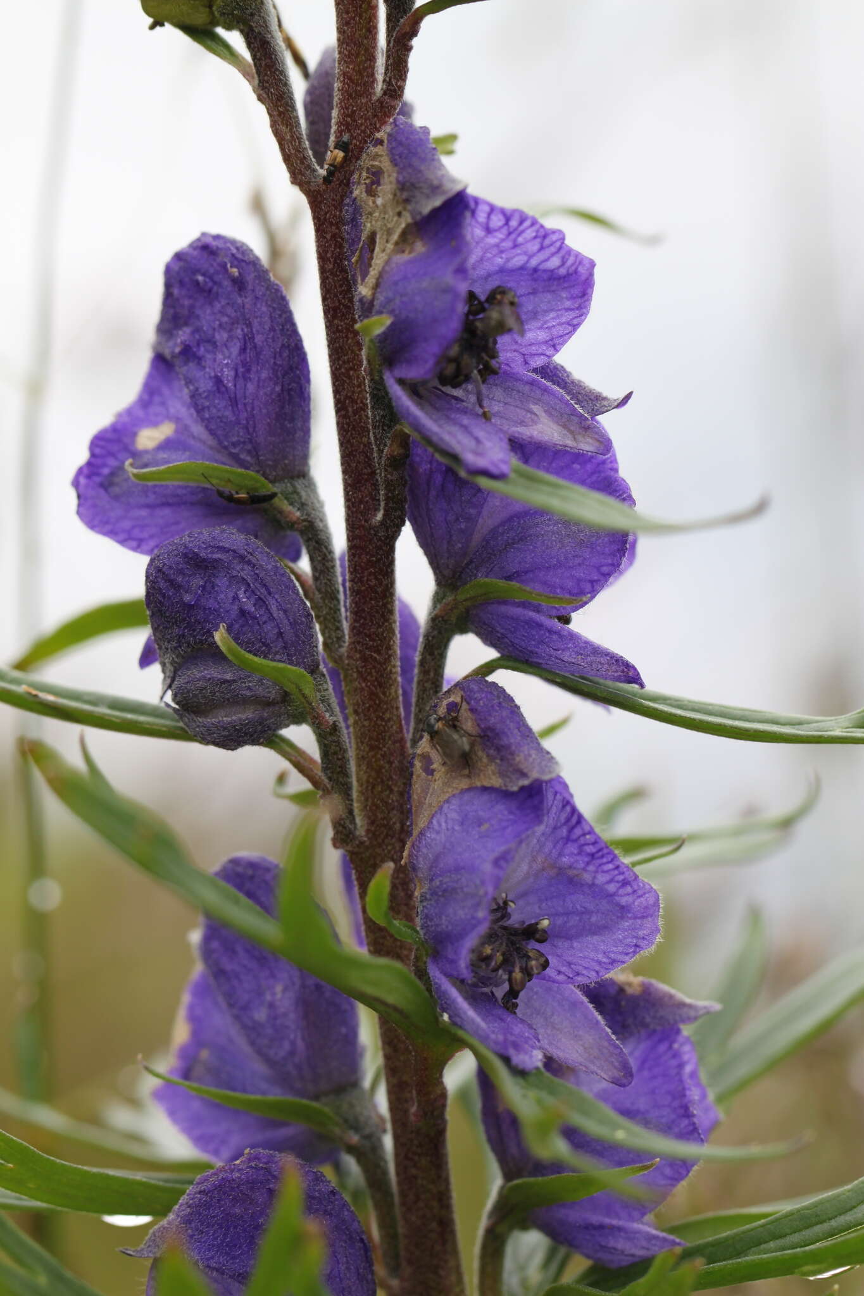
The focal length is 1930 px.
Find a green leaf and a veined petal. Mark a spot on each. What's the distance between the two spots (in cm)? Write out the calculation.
Green leaf: pixel (590, 1117), depth ~ 15.6 cm
Veined petal: pixel (238, 354), depth ~ 19.2 cm
Gap in the image plane ~ 7.4 cm
Depth gap = 19.2 - 15.6 = 3.6 cm
Straight-line distance = sqrt(gap in the image plane**2 + depth gap**2) = sqrt(7.4**2 + 3.6**2) = 8.2 cm
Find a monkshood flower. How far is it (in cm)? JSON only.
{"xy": [465, 306], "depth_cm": 17.4}
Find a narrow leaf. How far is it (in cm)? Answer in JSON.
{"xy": [152, 847], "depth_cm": 15.1}
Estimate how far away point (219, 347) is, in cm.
19.3
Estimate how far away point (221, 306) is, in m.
0.193
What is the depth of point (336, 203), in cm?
18.2
